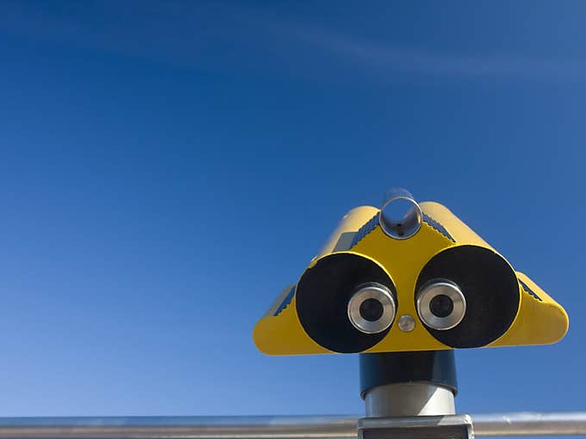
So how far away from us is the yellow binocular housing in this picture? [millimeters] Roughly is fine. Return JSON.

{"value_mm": 1155}

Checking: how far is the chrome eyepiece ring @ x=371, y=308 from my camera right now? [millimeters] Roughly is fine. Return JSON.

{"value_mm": 1151}

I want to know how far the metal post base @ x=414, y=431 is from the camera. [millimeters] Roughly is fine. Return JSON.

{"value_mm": 1181}

